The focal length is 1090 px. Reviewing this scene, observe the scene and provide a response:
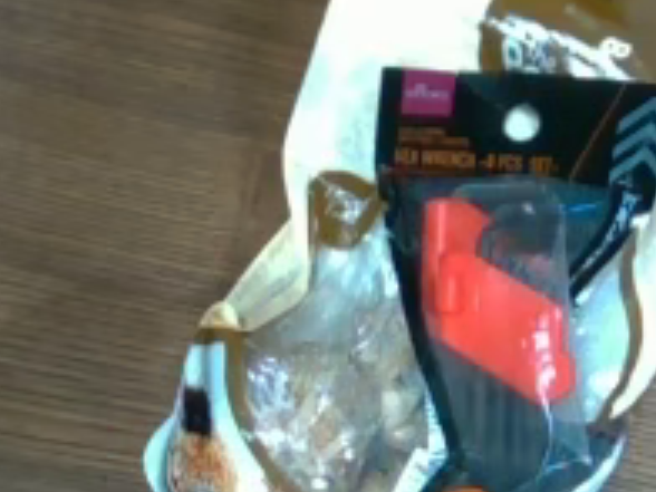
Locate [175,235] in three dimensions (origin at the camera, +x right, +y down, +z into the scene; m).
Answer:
(-0.044, -0.002, 0.316)

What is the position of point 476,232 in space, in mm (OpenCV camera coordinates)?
(39, -3, 290)

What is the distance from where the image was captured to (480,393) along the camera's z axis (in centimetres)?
27.9

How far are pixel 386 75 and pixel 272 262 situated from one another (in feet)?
0.206

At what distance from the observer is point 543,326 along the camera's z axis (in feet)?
0.900

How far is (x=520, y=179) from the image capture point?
29.8cm

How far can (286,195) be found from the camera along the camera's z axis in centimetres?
32.5

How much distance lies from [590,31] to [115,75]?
13.8 centimetres

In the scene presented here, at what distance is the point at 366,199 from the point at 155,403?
0.083 metres

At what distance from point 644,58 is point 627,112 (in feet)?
0.152

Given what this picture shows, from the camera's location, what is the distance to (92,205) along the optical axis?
31.1cm

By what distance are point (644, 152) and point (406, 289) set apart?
7.4cm

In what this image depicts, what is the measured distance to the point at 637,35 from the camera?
13.23 inches

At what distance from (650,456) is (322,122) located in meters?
0.151

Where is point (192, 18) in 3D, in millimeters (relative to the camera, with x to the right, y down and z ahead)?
(-40, -66, 324)

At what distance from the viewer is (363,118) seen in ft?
0.997

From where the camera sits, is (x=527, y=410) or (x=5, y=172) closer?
(x=527, y=410)

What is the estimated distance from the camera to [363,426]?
28.8 centimetres

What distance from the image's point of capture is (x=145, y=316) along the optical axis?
0.311 metres
